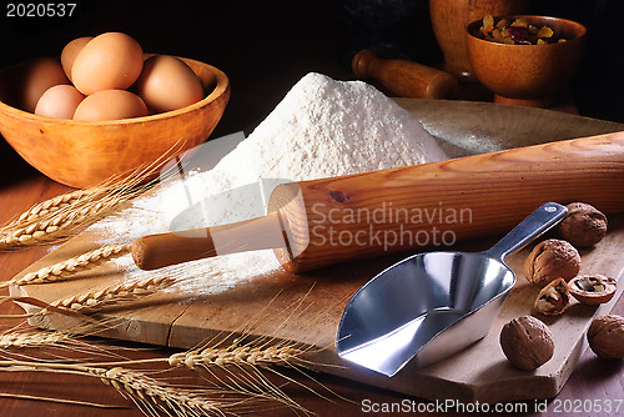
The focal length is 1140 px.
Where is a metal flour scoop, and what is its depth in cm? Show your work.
Pixel: (433, 302)
Opposite edges: (343, 357), (565, 212)
Size in the image = sqrt((565 - 343)^2 + (357 - 212)^2) = 265 px
Actual size ≈ 18.7 cm
Depth = focal length * actual size / size in the image = 1140 * 18.7 / 265 = 80.4 cm
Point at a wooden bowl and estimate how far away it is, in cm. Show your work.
Pixel: (527, 63)
Opposite edges: (474, 71), (582, 54)
Size in the image = sqrt((582 - 474)^2 + (71 - 54)^2) = 109 px
Actual size ≈ 10.7 cm
Depth = focal length * actual size / size in the image = 1140 * 10.7 / 109 = 111.9 cm
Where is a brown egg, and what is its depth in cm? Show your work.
Pixel: (110, 106)
Opposite edges: (76, 109), (144, 104)
Size in the image = sqrt((144 - 76)^2 + (109 - 104)^2) = 68 px
Actual size ≈ 5.7 cm
Depth = focal length * actual size / size in the image = 1140 * 5.7 / 68 = 95.6 cm
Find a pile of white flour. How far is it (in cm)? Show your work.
Pixel: (275, 151)
Opposite edges: (117, 261), (397, 106)
Size in the image = sqrt((397 - 117)^2 + (261 - 106)^2) = 320 px
Actual size ≈ 26.0 cm
Depth = focal length * actual size / size in the image = 1140 * 26.0 / 320 = 92.6 cm
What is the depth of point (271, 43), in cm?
142.7
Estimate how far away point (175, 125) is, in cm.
97.6
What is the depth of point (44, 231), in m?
0.859
